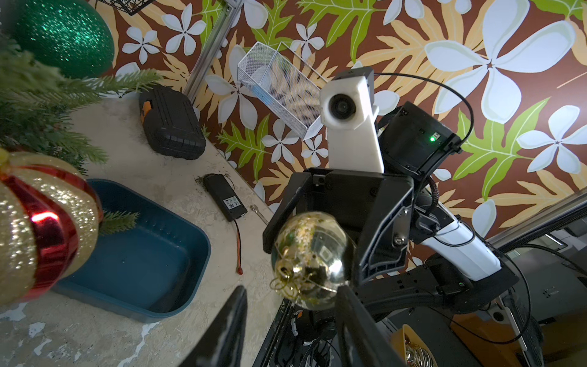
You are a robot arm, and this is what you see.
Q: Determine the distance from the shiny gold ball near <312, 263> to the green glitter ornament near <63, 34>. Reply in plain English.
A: About 0.219m, straight-line.
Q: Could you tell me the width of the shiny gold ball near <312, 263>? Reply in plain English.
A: 0.047m or so.
